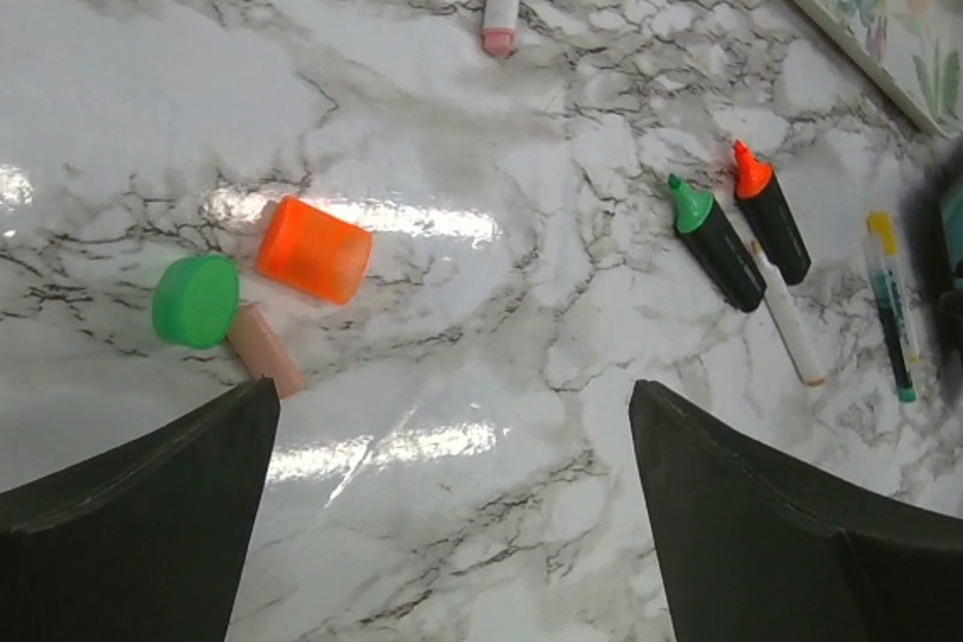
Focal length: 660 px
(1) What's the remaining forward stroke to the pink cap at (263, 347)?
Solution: 4.2 centimetres.
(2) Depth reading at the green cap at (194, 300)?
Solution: 17.3 centimetres.
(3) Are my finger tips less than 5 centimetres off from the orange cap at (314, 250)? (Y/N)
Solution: N.
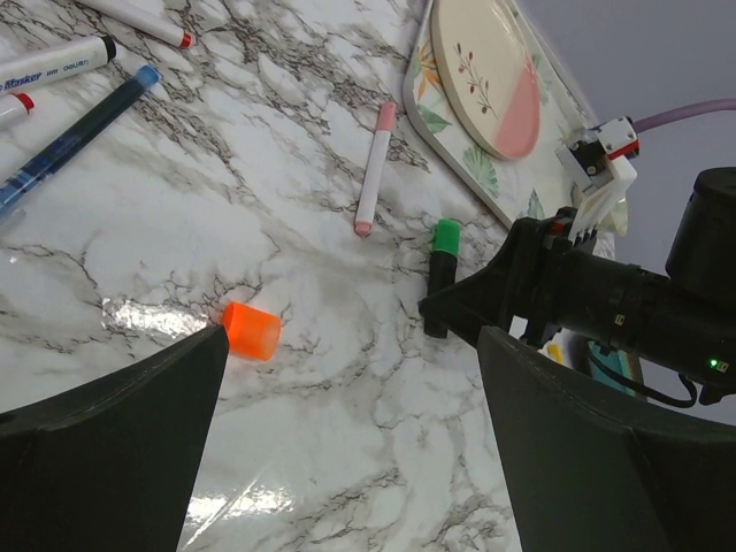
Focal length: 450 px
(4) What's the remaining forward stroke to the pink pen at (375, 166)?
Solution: 21.3 centimetres.
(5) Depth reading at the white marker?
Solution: 20.2 centimetres.
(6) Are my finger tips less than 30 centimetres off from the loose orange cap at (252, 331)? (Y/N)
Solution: Y.
